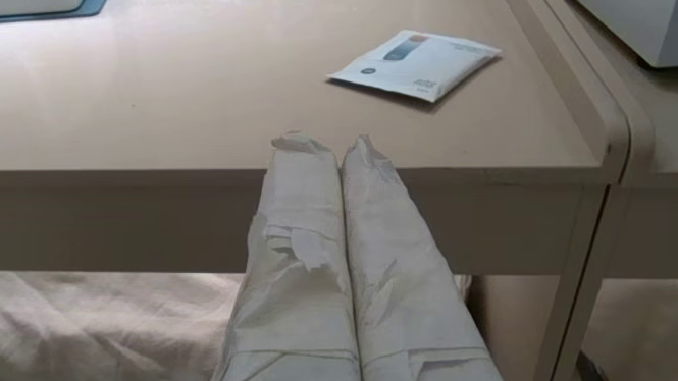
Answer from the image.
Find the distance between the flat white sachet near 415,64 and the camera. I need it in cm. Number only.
55.9

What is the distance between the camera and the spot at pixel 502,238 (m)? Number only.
0.484

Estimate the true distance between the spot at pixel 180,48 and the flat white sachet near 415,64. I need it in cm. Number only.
21.8

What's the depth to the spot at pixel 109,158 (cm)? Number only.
45.4

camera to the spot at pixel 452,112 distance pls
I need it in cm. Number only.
50.2

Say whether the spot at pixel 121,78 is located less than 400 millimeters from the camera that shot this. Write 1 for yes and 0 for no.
0

